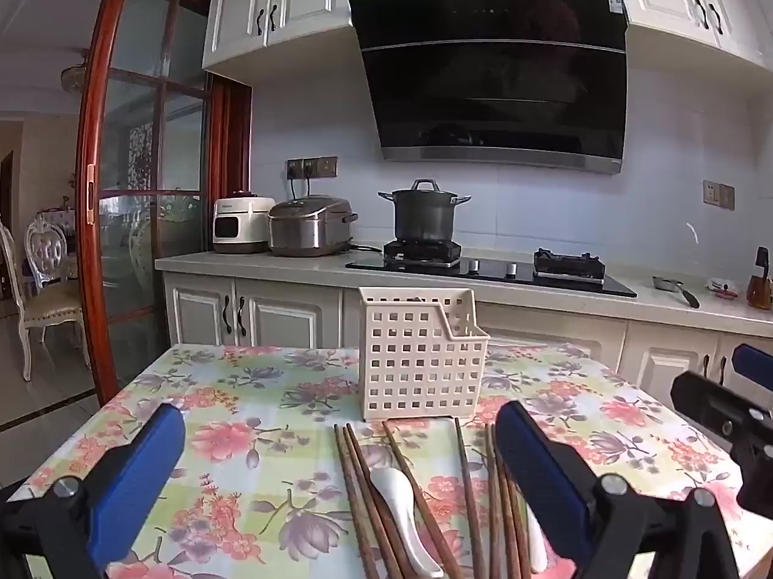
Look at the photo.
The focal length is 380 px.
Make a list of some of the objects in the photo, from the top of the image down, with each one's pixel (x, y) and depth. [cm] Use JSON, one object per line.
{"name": "black cooking pot", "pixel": [425, 215], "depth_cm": 108.3}
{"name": "white rice cooker", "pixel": [240, 223], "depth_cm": 138.7}
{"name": "silver rice cooker", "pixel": [310, 225], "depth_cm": 126.6}
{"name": "white dining chair", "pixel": [46, 245], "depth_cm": 256.3}
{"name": "white dining chair", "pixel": [141, 256], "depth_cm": 144.2}
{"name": "black gas stove", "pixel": [584, 273], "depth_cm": 90.4}
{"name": "white plastic basket", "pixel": [423, 351], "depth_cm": 41.2}
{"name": "white spoon", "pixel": [394, 487], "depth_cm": 29.4}
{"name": "white spoon", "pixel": [538, 555], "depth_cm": 21.1}

